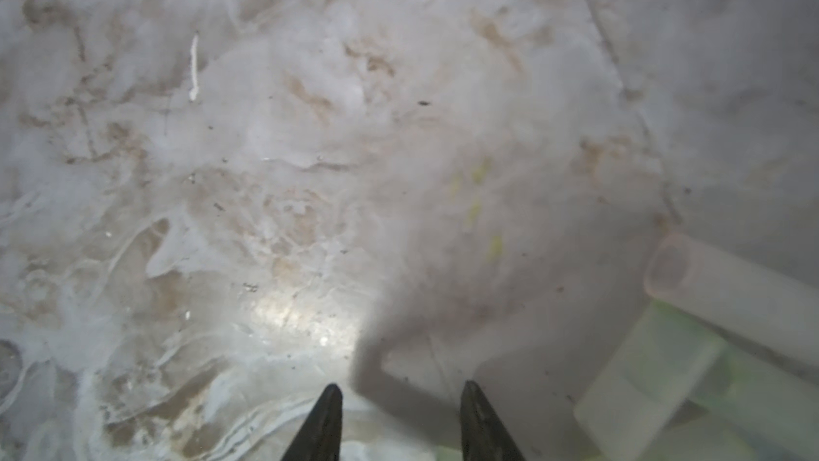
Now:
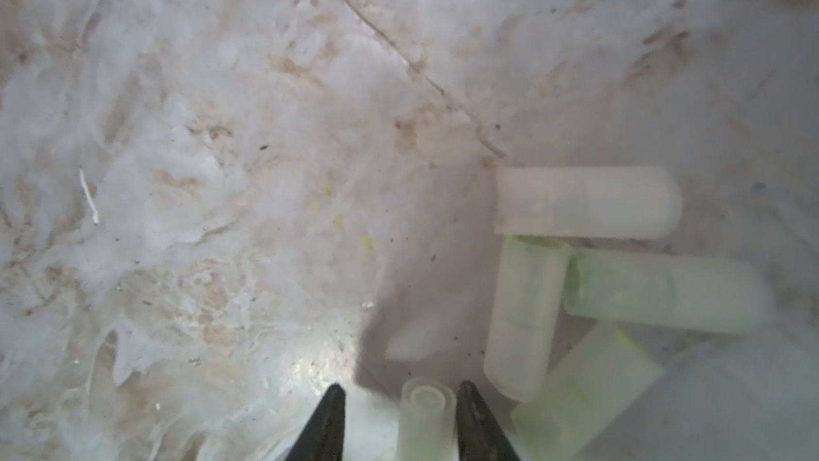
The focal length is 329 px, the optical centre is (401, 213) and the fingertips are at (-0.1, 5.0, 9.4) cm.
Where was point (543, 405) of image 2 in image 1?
out of view
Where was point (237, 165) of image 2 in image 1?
[385, 109]
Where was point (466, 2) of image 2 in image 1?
[713, 54]
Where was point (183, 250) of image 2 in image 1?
[285, 171]
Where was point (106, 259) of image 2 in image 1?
[189, 142]
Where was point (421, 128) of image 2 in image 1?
[606, 158]
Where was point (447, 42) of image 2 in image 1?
[674, 84]
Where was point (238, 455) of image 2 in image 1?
[261, 396]
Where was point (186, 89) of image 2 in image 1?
[360, 4]
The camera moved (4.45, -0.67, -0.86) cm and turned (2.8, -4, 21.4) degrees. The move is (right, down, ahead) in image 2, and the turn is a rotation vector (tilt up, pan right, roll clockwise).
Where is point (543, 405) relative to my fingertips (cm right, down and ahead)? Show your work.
Same point in image 1: out of view, so can't triangulate
Depth by eye ≈ 8.5 cm
Right of the camera ≈ 3.7 cm
Down from the camera ≈ 4.7 cm
From the fingertips = (right, down, depth) - fingertips = (3.7, 4.7, 8.5) - (-0.1, 5.0, 9.4) = (3.8, -0.3, -0.9) cm
Between the fingers? maybe
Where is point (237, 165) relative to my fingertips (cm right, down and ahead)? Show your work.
Same point in image 1: (385, 109)
Lens distortion: small
With the camera's turn undone = (385, 109) rotated by (-2.8, 4, -21.4) degrees = (374, 135)
Shift in x = 374 - 237 = 137 px
Pixels from centre = 374 - 401 = -27 px
Depth = (focal length × move right - pixels from centre × move ahead) / shift = (329 × 4.45 - (-27) × (-0.86)) / 137 = (1464.05 - 23.22) / 137 = 1440.83 / 137 = 10.5 cm
Right of the camera = (x - centre x) × depth / focal length = (237 - 401) × 10.5 / 329 = -5.2 cm
Down from the camera = (y - centre y) × depth / focal length = (165 - 213) × 10.5 / 329 = -1.5 cm
From the fingertips = (right, down, depth) - fingertips = (-5.2, -1.5, 10.5) - (-0.1, 5.0, 9.4) = (-5.1, -6.5, 1.1) cm
Between the fingers? no
